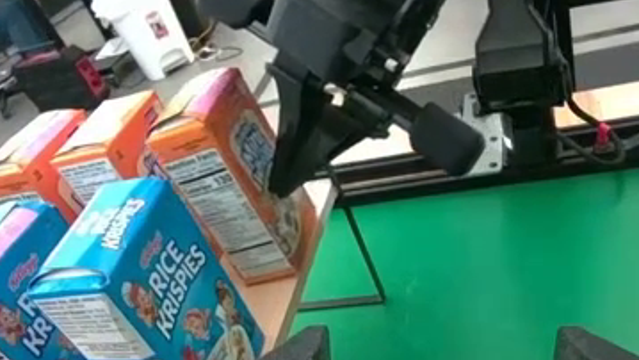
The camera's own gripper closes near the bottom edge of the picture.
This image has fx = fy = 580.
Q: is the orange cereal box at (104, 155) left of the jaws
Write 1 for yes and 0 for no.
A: 1
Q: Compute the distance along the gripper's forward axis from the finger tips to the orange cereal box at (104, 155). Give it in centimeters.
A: 23.5 centimeters in the pointing direction.
